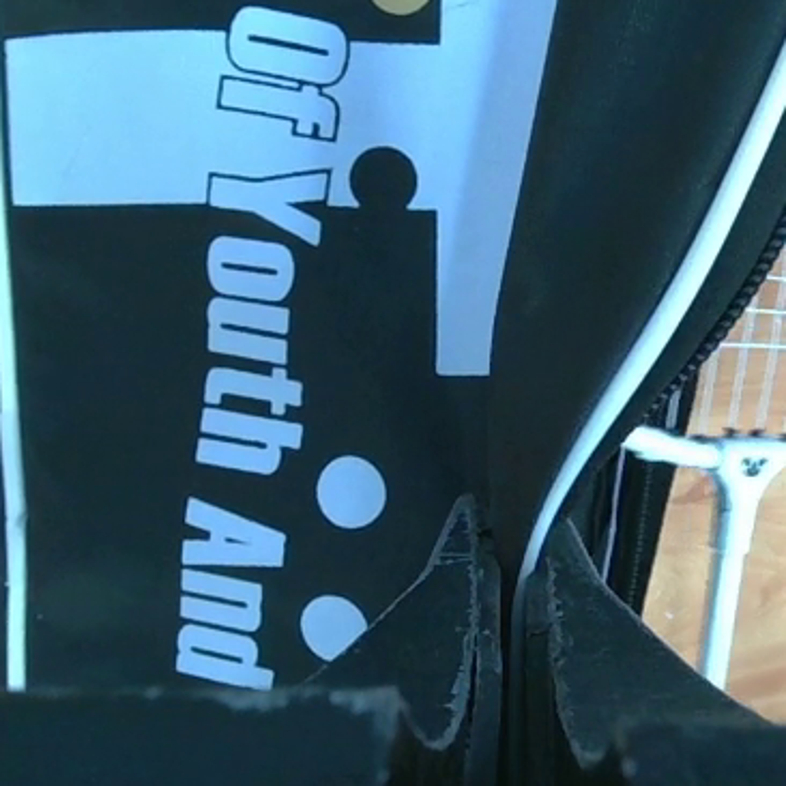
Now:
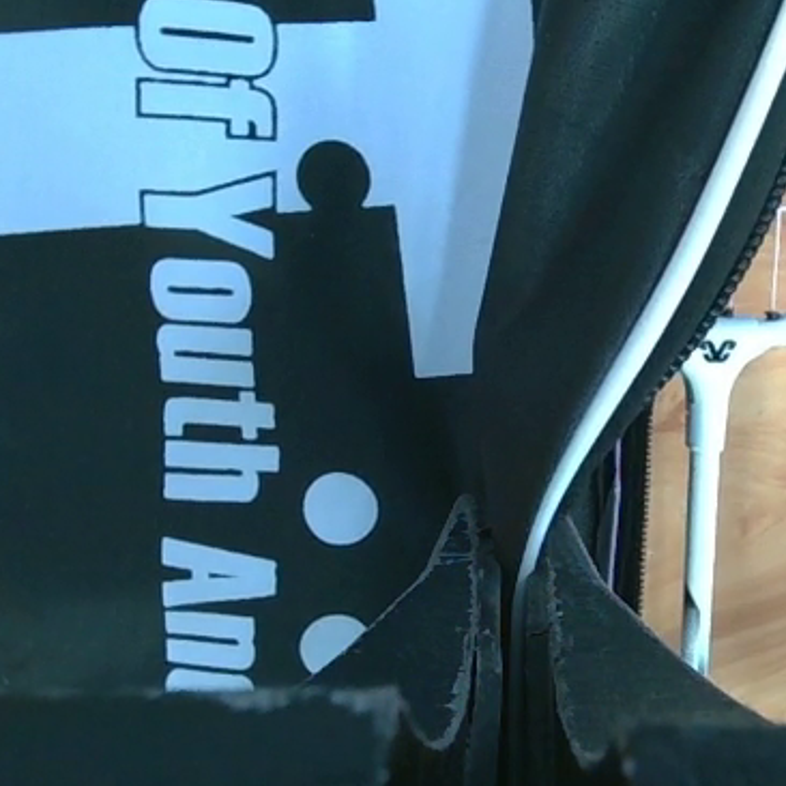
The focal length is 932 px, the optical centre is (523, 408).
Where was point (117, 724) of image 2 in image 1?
on the gripper
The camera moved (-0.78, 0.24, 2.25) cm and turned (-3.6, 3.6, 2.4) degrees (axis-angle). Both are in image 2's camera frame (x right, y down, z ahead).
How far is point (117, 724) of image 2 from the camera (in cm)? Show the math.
Match in image 1: it moves with the camera, so can't triangulate
Depth ≈ 3.3 cm
